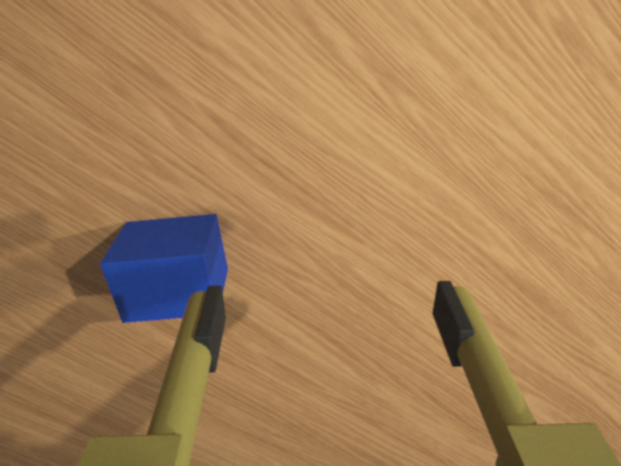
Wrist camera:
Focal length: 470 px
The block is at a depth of 236mm.
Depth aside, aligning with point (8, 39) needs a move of 146mm left and 71mm up.
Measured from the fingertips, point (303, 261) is 123mm away.
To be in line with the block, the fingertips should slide 79mm left.
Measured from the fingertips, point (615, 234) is 216mm away.
